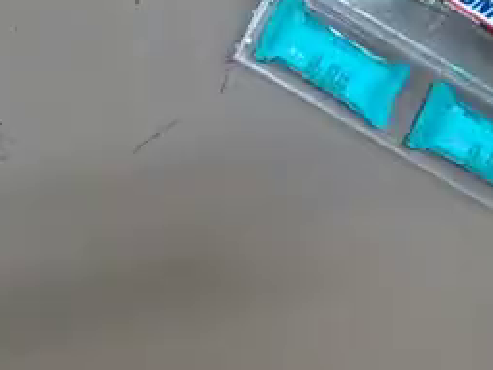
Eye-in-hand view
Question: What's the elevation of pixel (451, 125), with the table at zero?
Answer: Approximately 3.3 cm

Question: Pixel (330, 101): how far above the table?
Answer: Approximately 0.0 cm

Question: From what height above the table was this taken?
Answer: Approximately 62.9 cm

